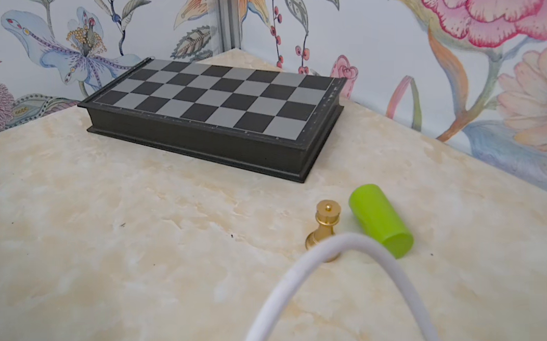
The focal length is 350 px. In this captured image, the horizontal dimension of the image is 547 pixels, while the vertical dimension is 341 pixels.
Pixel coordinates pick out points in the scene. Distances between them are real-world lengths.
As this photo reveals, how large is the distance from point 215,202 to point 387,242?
6.42 inches

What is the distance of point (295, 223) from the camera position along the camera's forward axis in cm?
32.7

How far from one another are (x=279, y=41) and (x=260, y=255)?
425 mm

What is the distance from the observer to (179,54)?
2.239 feet

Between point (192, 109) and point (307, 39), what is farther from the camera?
point (307, 39)

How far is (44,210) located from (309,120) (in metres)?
0.302

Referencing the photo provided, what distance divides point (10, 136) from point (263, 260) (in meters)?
0.435

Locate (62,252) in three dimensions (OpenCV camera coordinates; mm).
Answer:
(-200, 72, 297)

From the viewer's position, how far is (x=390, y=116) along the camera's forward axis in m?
0.503

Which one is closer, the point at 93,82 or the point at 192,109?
the point at 192,109

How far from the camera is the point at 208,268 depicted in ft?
0.936

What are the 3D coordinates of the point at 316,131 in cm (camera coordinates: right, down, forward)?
(4.1, -3.6, 37.5)

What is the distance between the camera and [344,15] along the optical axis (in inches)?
19.86

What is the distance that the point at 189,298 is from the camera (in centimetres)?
26.2

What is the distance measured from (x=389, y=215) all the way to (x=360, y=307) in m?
0.073

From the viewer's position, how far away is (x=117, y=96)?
1.518 ft

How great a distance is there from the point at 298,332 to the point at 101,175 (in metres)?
0.286

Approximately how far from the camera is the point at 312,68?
58.6 centimetres

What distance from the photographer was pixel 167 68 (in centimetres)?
53.0

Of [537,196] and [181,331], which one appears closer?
[181,331]

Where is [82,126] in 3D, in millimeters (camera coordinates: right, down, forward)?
(-279, -61, 480)

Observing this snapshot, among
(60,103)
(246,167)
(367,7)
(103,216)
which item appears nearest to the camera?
(103,216)

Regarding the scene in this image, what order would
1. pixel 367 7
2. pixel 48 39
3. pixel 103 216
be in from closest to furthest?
pixel 103 216, pixel 367 7, pixel 48 39
